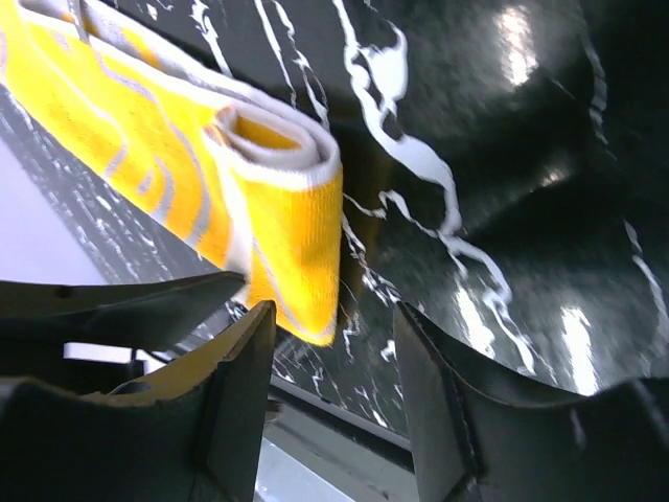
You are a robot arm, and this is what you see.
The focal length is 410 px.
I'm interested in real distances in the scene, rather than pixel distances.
Judging from the image, how far is the point at (382, 60) from the point at (581, 316)? Answer in a sentence.

Measured in 3D, the distance from the point at (382, 60) to the point at (581, 316) is 96 mm.

If you measured from the camera, would the point at (16, 121) or the point at (360, 28) be closer? Answer in a sentence.

The nearer to the camera, of the point at (16, 121) and the point at (360, 28), is the point at (360, 28).

Which sits further from the lens, the point at (593, 451) or the point at (443, 418)? Answer in a sentence.

Given the point at (443, 418) and the point at (593, 451), the farther one from the lens is the point at (443, 418).

Looking at this photo, what's the depth of the point at (382, 60)? Answer in a sentence.

The point at (382, 60) appears at a camera distance of 117 mm.

Which one is less deep in the scene, the point at (65, 92) or the point at (581, 316)? Answer in a sentence.

Between the point at (65, 92) and the point at (581, 316), the one more in the foreground is the point at (581, 316).

distance from the point at (65, 92) to the point at (16, 121)? Answer in a sentence.

The direct distance between the point at (65, 92) and the point at (16, 121) works out to 286 mm.

